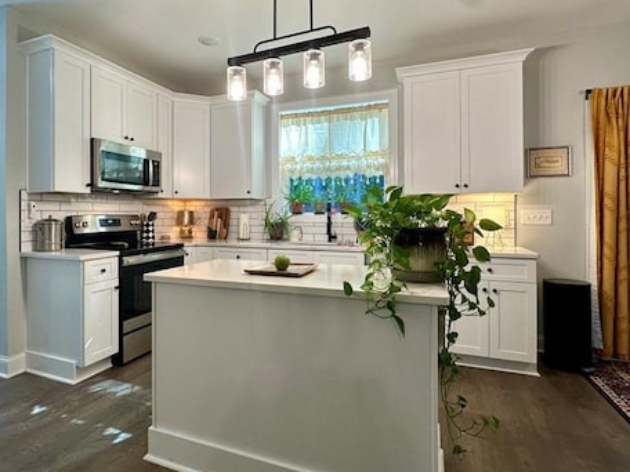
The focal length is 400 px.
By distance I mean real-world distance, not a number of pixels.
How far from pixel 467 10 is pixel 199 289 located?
2.85 metres

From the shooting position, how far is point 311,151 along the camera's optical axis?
4.23m

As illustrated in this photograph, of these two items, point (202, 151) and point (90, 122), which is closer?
point (90, 122)

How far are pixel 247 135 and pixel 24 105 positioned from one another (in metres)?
1.97

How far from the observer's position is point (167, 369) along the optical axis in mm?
1882

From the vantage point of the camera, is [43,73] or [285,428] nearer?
[285,428]

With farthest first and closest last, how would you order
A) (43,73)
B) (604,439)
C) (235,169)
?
(235,169), (43,73), (604,439)

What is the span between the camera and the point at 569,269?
356cm

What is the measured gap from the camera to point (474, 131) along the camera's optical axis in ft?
11.0

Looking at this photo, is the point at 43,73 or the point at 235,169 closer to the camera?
the point at 43,73

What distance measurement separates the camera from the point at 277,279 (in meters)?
1.73

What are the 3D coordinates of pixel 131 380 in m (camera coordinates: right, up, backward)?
(-1.32, -1.02, -2.82)

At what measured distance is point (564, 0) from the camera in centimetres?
293

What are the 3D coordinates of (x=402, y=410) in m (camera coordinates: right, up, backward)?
(0.31, -0.64, -1.53)

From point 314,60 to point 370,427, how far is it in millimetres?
1590

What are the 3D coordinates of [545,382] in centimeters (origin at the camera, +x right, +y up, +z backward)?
(159, -102, -299)

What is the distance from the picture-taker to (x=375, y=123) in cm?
401

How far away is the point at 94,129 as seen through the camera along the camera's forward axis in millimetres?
3060

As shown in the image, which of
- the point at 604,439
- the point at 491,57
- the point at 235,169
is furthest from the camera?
the point at 235,169

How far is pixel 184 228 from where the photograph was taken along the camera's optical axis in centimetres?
441

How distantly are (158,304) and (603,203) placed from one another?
11.3ft

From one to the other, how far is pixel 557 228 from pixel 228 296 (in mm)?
3042

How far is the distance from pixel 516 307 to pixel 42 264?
3512 millimetres
